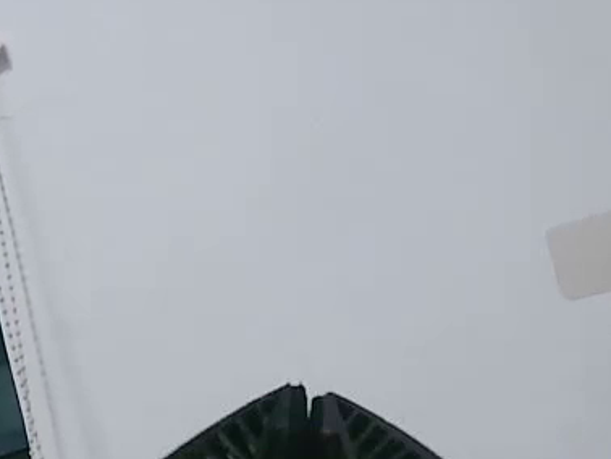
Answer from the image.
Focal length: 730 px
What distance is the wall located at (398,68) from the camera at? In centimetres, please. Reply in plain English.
The camera is 60.6 cm from the wall located at (398,68).
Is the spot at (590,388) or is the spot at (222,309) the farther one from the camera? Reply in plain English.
The more distant is the spot at (222,309).
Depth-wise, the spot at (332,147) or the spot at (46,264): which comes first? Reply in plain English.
The spot at (332,147), I think.
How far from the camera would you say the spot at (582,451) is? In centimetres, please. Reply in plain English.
That's 52.3 cm.
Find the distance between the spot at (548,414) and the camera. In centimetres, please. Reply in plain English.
Approximately 53.5 cm.
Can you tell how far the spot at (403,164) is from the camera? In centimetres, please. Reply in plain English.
I'd say 60.0 cm.
